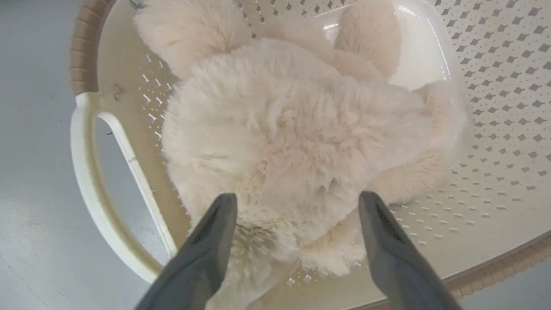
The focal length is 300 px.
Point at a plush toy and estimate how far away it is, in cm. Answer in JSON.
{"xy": [293, 132], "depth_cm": 12.8}
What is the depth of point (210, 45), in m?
0.141
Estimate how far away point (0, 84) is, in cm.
30.3
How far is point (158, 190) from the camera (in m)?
0.189
